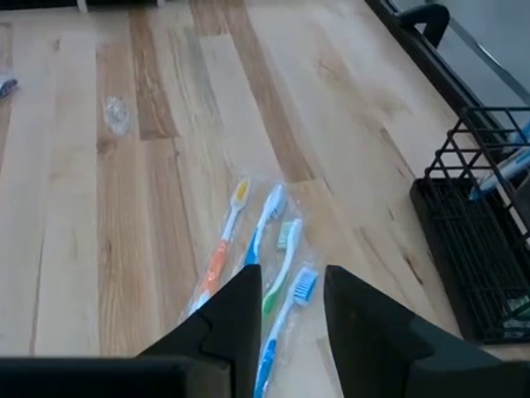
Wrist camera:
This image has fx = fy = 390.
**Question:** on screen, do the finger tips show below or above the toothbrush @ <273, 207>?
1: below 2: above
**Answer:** 1

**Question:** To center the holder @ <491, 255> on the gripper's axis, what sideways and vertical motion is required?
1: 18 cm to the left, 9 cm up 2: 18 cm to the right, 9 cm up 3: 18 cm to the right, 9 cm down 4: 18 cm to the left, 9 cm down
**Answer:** 3

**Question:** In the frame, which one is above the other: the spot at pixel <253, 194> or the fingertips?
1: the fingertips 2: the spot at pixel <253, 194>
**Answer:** 2

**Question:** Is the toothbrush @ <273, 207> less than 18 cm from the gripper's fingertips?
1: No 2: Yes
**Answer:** 1

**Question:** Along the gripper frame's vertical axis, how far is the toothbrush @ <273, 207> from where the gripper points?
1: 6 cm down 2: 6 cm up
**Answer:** 1

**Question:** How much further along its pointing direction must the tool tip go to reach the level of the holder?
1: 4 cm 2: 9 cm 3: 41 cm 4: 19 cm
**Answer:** 4

